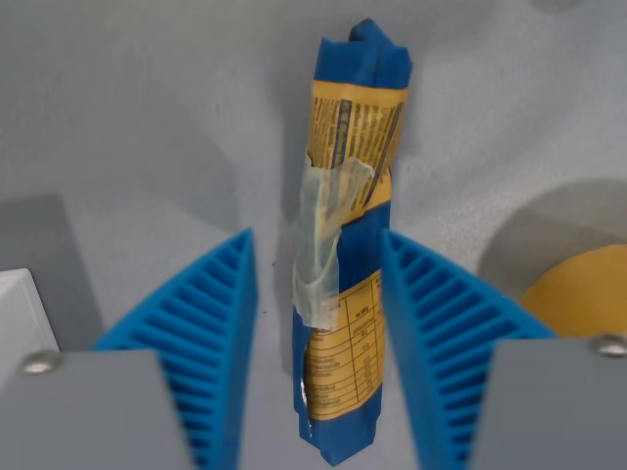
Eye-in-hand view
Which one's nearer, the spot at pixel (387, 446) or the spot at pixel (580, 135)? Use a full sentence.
For the spot at pixel (387, 446) versus the spot at pixel (580, 135), closer to the camera is the spot at pixel (580, 135).
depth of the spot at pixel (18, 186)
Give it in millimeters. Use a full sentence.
The camera is separated from the spot at pixel (18, 186) by 216 mm.
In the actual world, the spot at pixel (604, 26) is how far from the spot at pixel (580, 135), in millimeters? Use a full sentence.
The segment joining the spot at pixel (604, 26) and the spot at pixel (580, 135) has a length of 36 mm.
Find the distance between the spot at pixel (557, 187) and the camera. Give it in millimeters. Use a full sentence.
From where the picture was taken, the spot at pixel (557, 187) is about 218 mm away.
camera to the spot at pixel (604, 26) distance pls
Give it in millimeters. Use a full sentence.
The distance from the camera to the spot at pixel (604, 26) is 197 mm.
